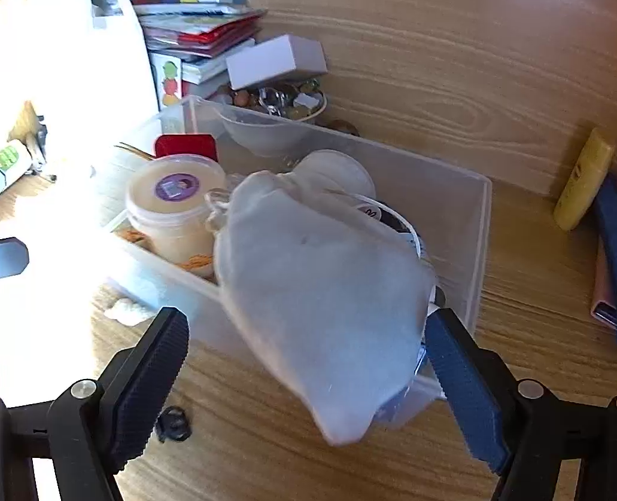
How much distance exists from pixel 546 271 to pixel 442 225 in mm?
108

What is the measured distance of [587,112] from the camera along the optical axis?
0.258 metres

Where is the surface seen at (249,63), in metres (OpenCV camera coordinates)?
(-0.055, -0.172, 0.306)

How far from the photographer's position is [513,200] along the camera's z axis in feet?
1.091

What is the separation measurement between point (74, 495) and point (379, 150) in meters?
0.253

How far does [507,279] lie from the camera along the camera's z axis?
26.3 centimetres

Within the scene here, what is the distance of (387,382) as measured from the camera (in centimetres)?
13.2

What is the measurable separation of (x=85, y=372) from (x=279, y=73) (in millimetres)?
283

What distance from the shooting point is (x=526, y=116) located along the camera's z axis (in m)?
0.294

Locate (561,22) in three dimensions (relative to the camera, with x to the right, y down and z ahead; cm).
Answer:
(22.4, -19.3, 21.8)

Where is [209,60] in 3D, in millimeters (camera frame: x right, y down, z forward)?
(-93, -176, 302)

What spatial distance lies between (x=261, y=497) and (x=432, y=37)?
373 mm

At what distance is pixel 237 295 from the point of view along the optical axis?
5.48 inches

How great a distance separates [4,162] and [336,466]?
1.523 feet

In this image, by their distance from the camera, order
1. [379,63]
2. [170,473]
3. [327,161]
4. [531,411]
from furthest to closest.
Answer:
[379,63] > [327,161] > [170,473] > [531,411]

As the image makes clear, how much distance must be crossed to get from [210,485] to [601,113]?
1.388ft

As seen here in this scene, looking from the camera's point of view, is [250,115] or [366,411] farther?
[250,115]

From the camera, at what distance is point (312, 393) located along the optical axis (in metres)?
0.130

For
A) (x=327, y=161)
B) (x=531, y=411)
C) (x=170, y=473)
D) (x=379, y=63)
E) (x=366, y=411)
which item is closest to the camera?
(x=531, y=411)

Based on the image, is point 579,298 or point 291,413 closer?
point 291,413

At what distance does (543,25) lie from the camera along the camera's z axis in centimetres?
22.9

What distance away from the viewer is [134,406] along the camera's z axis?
0.072 meters
